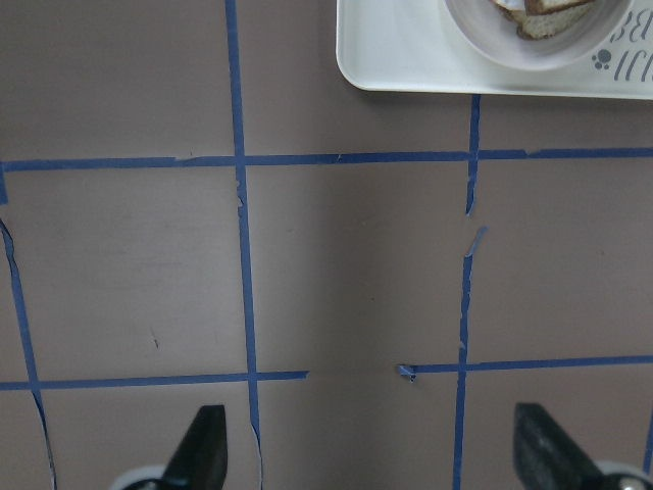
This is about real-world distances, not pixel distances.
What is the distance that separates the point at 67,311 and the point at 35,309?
3.4cm

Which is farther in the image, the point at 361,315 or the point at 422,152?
the point at 361,315

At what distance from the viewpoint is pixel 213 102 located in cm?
46.6

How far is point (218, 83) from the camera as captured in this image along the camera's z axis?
0.46m

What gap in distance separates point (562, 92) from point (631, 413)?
15.47 inches

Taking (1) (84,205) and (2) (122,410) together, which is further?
(2) (122,410)

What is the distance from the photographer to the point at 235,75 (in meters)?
0.46

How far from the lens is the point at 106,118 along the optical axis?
0.46 meters

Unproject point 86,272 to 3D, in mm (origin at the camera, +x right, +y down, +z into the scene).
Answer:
(-256, 26, 498)

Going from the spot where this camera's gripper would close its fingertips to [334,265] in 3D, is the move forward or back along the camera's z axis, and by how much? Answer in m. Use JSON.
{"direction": "forward", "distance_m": 0.348}

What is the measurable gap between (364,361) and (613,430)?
323mm

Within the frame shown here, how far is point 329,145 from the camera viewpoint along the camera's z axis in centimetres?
48.0

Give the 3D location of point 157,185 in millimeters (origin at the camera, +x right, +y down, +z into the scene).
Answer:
(-175, -63, 481)

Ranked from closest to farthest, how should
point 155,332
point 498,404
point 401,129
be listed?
point 401,129 < point 155,332 < point 498,404

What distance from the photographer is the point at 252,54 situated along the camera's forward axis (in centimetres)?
45.8

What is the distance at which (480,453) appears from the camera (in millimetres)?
572

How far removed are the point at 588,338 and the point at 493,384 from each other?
120mm

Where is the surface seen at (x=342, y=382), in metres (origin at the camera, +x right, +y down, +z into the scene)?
(0.015, 0.155, 0.541)

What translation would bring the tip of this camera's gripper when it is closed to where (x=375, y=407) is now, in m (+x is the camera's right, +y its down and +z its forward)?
(0.042, 0.130, 0.391)

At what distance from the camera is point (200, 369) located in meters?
0.53

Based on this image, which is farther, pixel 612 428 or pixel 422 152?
pixel 612 428

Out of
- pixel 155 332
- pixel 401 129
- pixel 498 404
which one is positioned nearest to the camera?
pixel 401 129

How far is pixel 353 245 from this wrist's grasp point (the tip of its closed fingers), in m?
0.35

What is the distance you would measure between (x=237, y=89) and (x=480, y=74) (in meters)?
0.24

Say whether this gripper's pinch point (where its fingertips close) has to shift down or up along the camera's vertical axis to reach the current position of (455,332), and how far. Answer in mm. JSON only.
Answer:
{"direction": "down", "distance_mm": 38}

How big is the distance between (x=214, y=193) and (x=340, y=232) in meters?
0.14

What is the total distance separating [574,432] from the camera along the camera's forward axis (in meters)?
0.57
